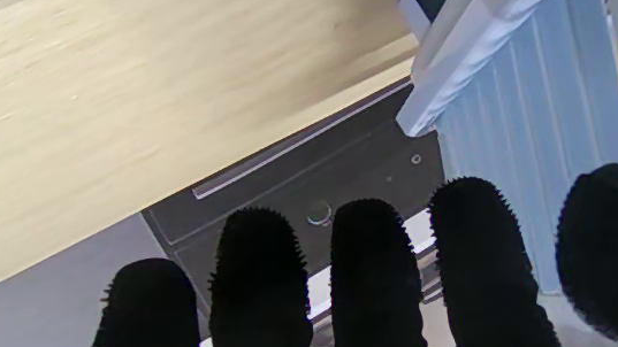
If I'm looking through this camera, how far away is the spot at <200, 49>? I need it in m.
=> About 0.280 metres
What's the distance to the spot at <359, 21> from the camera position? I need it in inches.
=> About 13.8 inches
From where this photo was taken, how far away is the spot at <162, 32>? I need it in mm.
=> About 251 millimetres
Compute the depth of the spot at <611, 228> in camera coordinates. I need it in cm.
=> About 8.5 centimetres
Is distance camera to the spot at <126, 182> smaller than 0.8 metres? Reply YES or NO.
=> YES
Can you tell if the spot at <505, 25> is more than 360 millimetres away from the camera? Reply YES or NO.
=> NO
